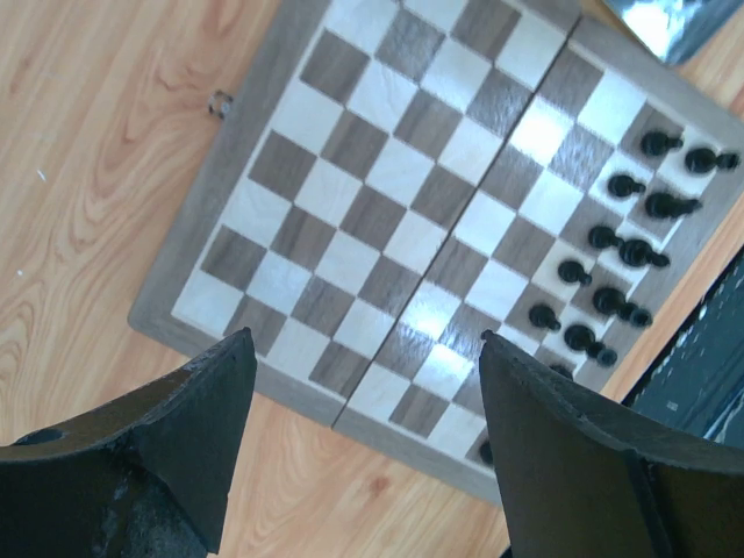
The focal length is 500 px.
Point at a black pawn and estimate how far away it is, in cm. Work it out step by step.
Position in the image: (658, 142)
Edges: (641, 143), (682, 143)
Apparent span = 682 - 641 = 41 px
Actual span: about 2.2 cm
Distance from the camera = focal length * actual span / apparent span = 500 * 2.2 / 41 = 26.8 cm
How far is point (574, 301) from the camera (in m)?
0.314
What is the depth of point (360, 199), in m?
0.292
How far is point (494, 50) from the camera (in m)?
0.277
